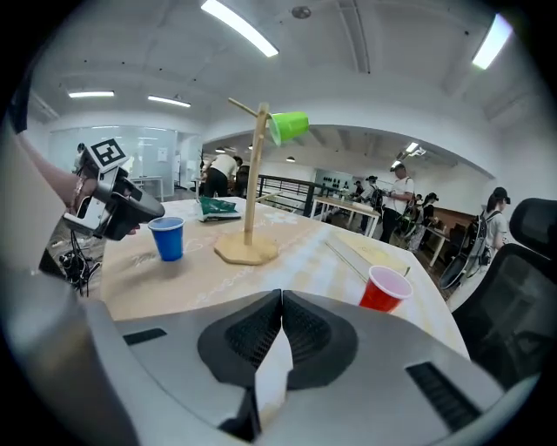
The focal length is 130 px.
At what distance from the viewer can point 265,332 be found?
0.081m

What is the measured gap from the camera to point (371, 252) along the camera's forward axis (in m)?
0.312

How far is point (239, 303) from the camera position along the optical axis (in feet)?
0.263

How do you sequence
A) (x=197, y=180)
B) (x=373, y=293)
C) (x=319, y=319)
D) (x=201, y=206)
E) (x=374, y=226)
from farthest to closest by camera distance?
(x=197, y=180), (x=374, y=226), (x=201, y=206), (x=373, y=293), (x=319, y=319)

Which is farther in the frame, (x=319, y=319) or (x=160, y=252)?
(x=160, y=252)

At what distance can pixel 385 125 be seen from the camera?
1.618 meters

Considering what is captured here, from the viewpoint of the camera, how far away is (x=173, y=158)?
13.064 ft

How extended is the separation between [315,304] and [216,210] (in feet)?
1.502

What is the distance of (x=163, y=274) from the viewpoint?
0.189 meters

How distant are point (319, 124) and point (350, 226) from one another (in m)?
2.689

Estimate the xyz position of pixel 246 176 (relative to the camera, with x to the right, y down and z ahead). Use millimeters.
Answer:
(-743, -1083, 2725)

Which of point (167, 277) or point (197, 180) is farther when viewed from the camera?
point (197, 180)

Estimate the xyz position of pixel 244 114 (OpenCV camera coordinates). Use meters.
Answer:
(-1.038, -3.232, 3.080)

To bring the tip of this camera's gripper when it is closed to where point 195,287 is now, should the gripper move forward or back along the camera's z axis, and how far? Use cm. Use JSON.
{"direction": "forward", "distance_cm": 7.9}

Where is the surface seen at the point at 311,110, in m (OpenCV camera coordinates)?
(0.638, -2.444, 2.216)

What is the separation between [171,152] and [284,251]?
6.205 m

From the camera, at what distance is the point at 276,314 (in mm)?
93

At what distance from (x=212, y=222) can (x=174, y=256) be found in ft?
0.792

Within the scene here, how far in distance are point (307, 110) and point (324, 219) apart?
107.09 inches

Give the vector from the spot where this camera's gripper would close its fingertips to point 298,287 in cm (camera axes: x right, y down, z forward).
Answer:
(3.9, 6.1, 12.7)

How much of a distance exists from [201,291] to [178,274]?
0.212 ft

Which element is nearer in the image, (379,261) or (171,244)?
(171,244)

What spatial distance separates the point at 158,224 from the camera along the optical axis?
0.216 metres

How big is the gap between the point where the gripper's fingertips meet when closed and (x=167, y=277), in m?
0.218

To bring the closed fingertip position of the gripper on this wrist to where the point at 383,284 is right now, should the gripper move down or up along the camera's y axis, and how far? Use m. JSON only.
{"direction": "down", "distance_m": 0.042}

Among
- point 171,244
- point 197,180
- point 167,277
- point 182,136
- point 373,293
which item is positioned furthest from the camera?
point 182,136

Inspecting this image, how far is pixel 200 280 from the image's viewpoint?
0.672ft
